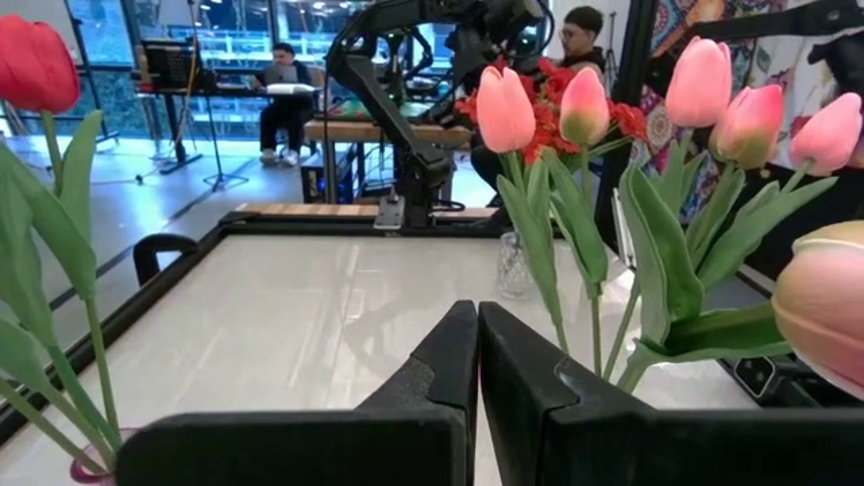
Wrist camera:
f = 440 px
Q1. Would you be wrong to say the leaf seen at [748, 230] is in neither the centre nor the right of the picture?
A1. Yes.

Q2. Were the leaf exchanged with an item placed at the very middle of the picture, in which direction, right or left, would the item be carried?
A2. Right.

